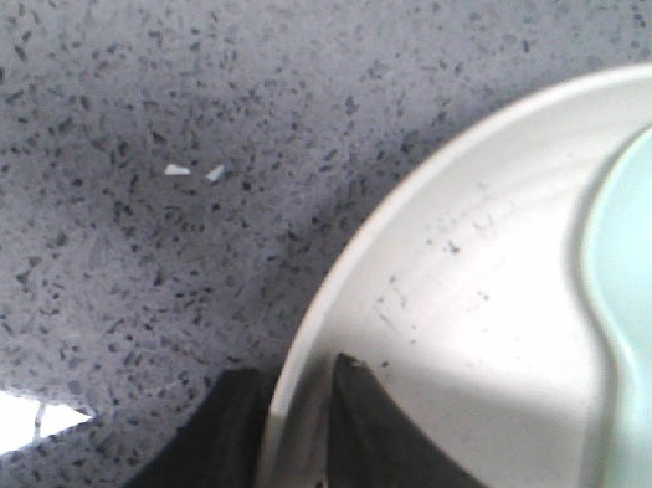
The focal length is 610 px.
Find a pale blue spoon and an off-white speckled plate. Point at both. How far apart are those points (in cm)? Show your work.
Pale blue spoon: at (635, 242), depth ≈ 14.2 cm
Off-white speckled plate: at (453, 291), depth ≈ 13.6 cm
Gap in the image plane ≈ 4.4 cm
Depth gap = 14.2 − 13.6 = 0.6 cm
Straight-line distance = √(gap in the image plane² + depth gap²) = √(4.4² + 0.6²) = 4.4 cm
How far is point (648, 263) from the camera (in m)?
0.14
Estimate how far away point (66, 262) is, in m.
0.12
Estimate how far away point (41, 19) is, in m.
0.13
